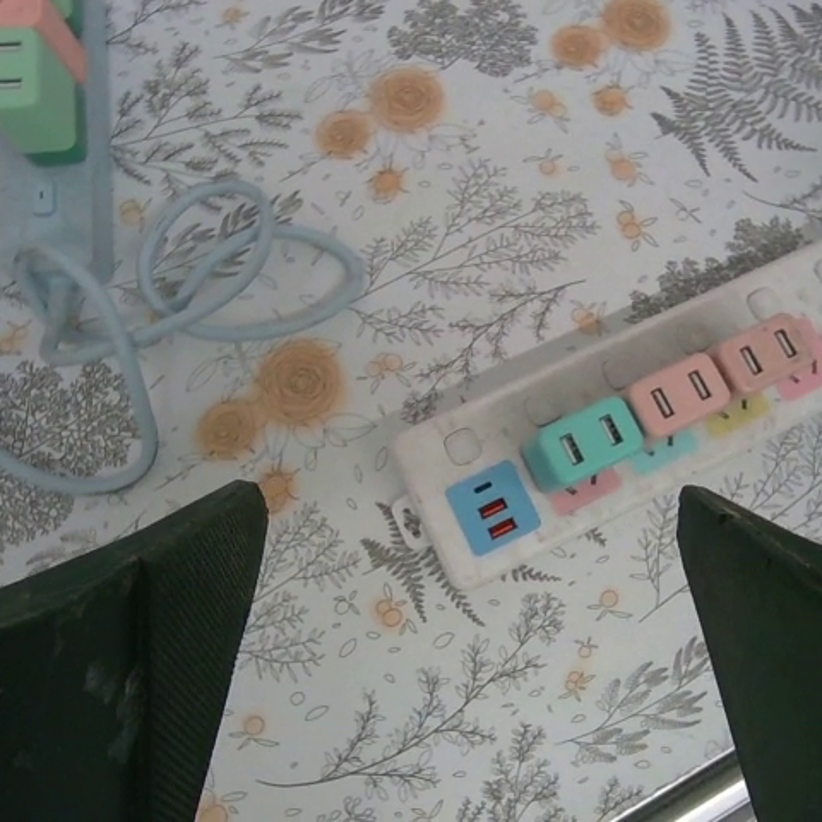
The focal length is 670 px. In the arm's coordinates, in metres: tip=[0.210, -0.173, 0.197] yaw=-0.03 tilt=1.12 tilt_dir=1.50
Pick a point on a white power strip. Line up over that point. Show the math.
White power strip: pixel (430, 485)
Going straight down, the gripper lands at: (441, 540)
Error right in the image: about -0.006 m
Error up in the image: about 0.025 m
Image right, in the arm's axes = (cos(yaw), sin(yaw)) = (cos(-0.03), sin(-0.03)) = (1.000, -0.030)
Image up, in the arm's axes = (-sin(yaw), cos(yaw)) = (0.030, 1.000)
Move = error right * image right + error up * image up = -0.006 * (1.000, -0.030) + 0.025 * (0.030, 1.000) = (-0.005, 0.025) m
Target = tip + move = (0.210, -0.173) + (-0.005, 0.025) = (0.205, -0.148) m
Distance to move = sqrt((-0.005)^2 + 0.025^2) = 0.025 m
Already lined up (within 0.02 m)? 0.025 >= 0.02, so no
